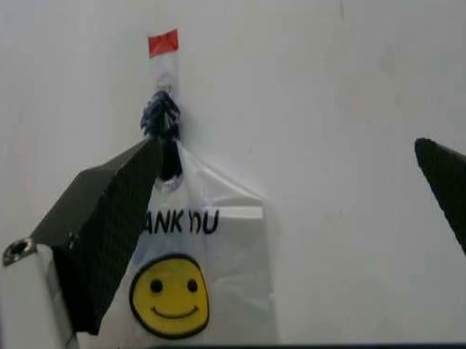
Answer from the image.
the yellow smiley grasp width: 4.7 inches
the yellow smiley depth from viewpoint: 17.3 inches
